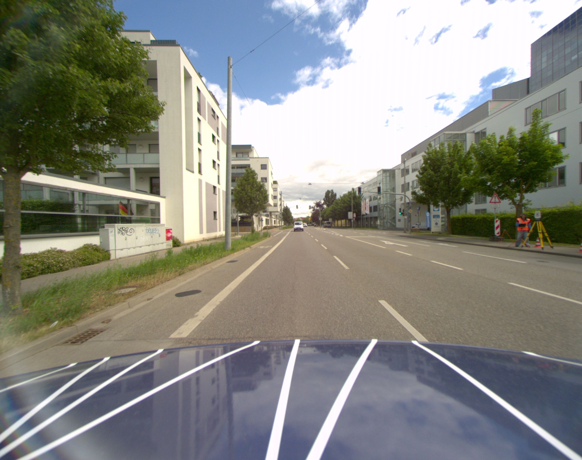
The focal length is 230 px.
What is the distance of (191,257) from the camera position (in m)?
11.0

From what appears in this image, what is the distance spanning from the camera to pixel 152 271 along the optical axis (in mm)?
7065

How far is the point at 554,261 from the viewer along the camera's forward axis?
853 cm

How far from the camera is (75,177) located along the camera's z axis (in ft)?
15.6

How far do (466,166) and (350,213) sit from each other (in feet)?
149

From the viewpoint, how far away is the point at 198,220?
828 inches

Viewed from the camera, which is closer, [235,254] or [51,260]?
[51,260]

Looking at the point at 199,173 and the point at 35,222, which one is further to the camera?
the point at 199,173

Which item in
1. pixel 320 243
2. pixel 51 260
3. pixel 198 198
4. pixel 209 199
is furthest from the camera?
pixel 209 199

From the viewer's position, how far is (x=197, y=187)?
20.9 m

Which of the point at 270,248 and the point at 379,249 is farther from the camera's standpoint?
the point at 270,248

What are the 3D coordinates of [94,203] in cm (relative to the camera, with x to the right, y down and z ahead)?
(-1553, -208, 1855)

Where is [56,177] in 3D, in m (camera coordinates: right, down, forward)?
(-4.27, -0.96, 4.30)

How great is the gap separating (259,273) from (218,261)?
3016 millimetres

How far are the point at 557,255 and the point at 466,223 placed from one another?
54.8 ft

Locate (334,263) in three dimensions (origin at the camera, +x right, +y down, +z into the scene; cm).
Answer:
(171, 132, 891)

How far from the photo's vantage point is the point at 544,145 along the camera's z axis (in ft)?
48.1

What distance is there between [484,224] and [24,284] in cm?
3113

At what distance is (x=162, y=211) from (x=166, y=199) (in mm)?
1080

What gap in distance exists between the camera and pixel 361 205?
69.0m

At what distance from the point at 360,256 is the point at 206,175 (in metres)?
18.5

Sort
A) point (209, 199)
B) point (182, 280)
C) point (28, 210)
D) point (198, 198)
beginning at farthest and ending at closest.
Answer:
point (209, 199)
point (198, 198)
point (28, 210)
point (182, 280)

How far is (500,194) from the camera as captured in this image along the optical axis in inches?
650
